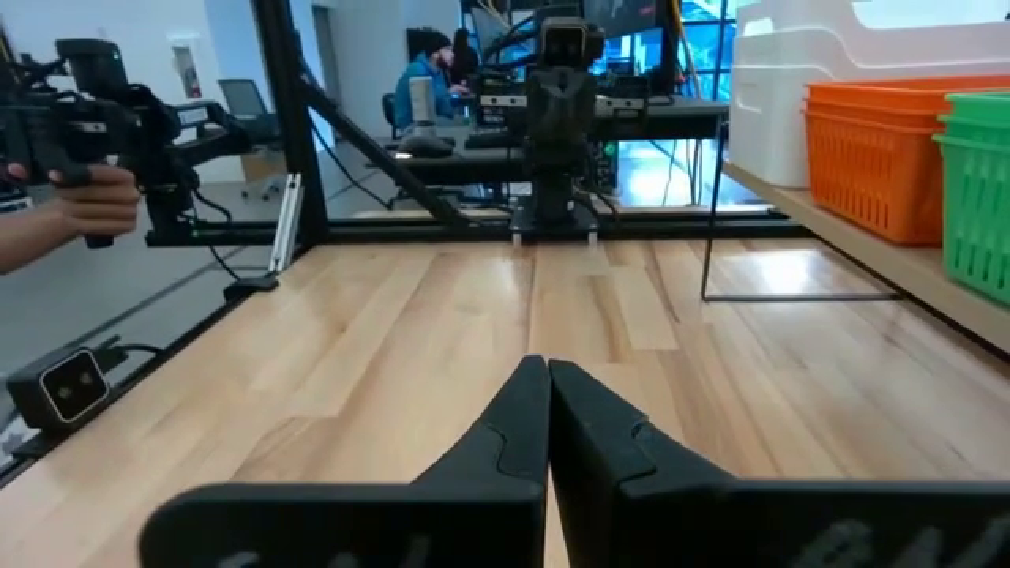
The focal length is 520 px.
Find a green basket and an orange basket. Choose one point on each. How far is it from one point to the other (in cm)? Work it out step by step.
Green basket: pixel (976, 160), depth ≈ 18.4 cm
Orange basket: pixel (875, 158), depth ≈ 25.1 cm
Gap in the image plane ≈ 2.1 cm
Depth gap = 25.1 - 18.4 = 6.7 cm
Straight-line distance = √(gap in the image plane² + depth gap²) = √(2.1² + 6.7²) = 7.0 cm
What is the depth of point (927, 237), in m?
0.243
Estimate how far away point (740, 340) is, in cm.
46.4
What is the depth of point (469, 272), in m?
0.645
